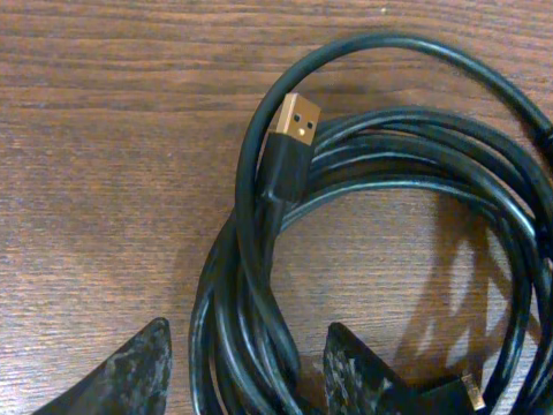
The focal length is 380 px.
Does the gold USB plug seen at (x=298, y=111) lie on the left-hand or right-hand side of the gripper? Right.
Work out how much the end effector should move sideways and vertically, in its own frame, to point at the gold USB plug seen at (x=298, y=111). It's 1.4 cm to the right and 4.9 cm up.
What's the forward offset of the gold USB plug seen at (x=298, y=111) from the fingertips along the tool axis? Looks like 4.1 cm.
